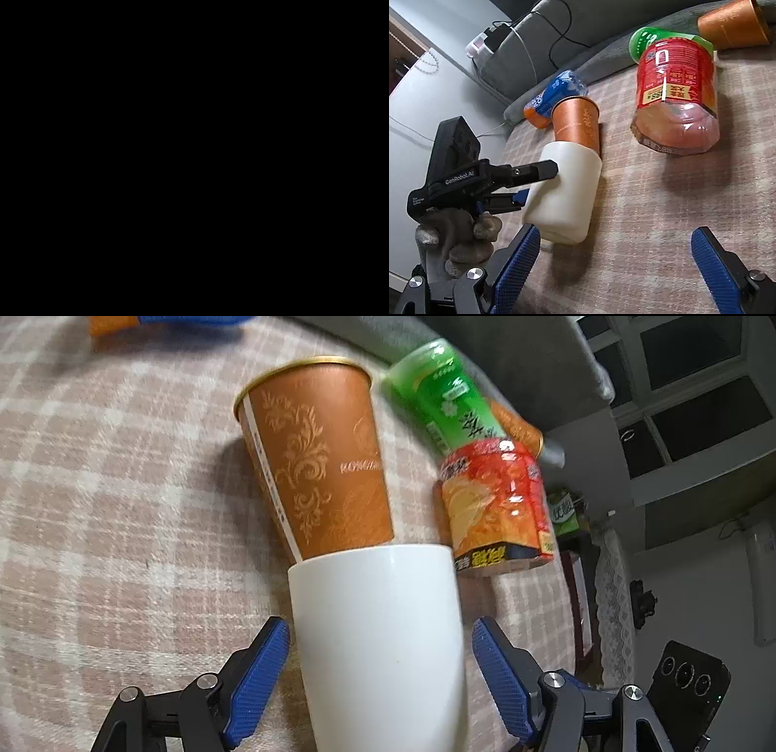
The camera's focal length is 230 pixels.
Give me the range from the camera to the white cup seen at (568, 193). I need it in millimeters. Reply in plain English.
Estimated at 221 mm.
Give me the range from the camera to point (610, 134). I need it in millimeters. Reply in plain English.
Estimated at 315 mm.
Give me the range from the camera to point (576, 196). I need it in millimeters. Reply in plain English.
Estimated at 223 mm.
Give me the range from the camera to point (610, 301). I need it in millimeters. Reply in plain English.
Estimated at 175 mm.
Give me the range from the camera to point (721, 126). I need it in millimeters. Reply in plain English.
Estimated at 191 mm.
Give me the range from the camera to point (572, 60). I need it in millimeters. Reply in plain English.
Estimated at 467 mm.
Depth order question: does point (735, 263) come after point (687, 275) going away from the camera? Answer yes or no.
No
Please determine how far apart the white cup seen at (568, 193) and point (721, 126) are. I need it in millimeters. Reply in plain English.
approx 166 mm
